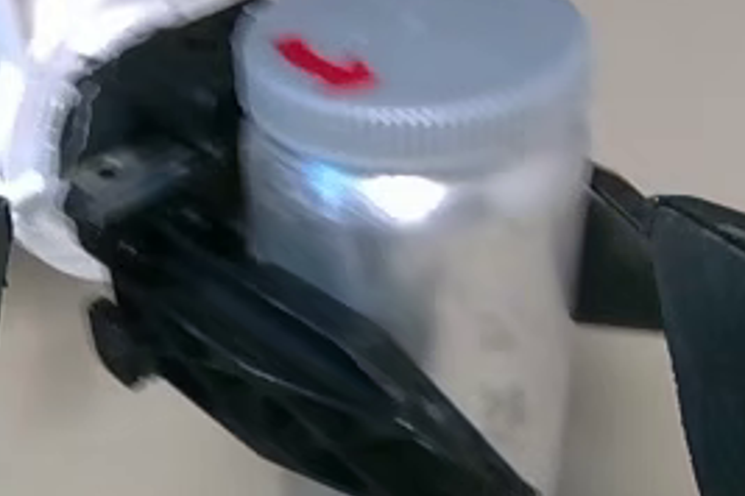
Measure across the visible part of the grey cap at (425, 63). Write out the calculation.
Physical span ≈ 5.2 cm
Opposite edges: (238, 78), (586, 51)
Span in pixels = √((586 - 238)² + (78 - 51)²) = 349 px
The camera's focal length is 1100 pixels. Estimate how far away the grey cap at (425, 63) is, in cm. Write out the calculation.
Depth = focal length · physical span / span in pixels = 1100 · 5.2 / 349 = 16.4 cm
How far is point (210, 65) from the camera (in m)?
0.204
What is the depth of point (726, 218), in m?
0.113
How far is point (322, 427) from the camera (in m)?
0.167
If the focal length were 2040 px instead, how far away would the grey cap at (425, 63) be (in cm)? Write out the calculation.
Depth = focal length · physical span / span in pixels = 2040 · 5.2 / 349 = 30.4 cm
